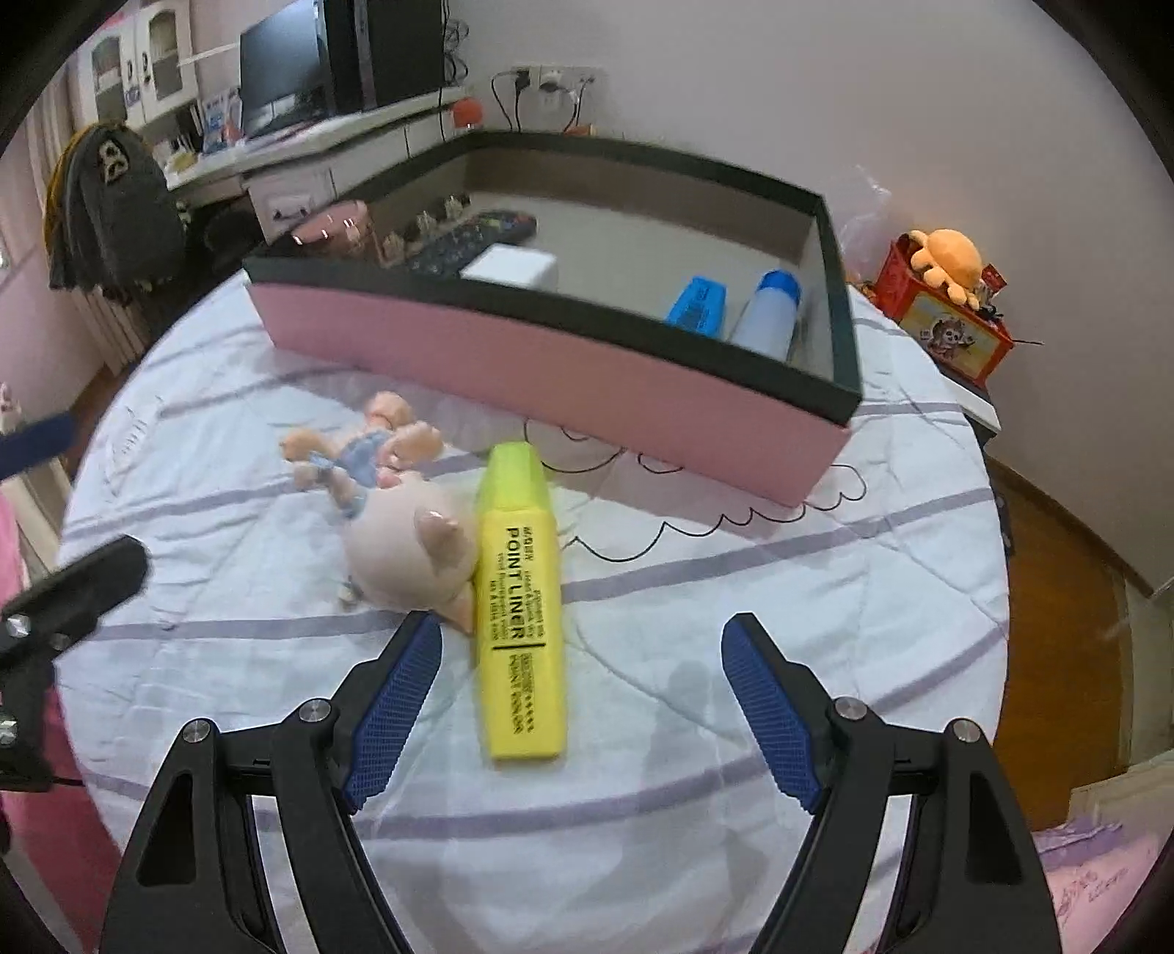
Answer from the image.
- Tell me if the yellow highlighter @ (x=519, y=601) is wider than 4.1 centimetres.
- No.
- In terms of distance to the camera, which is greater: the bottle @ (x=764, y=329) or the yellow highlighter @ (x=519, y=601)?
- The bottle.
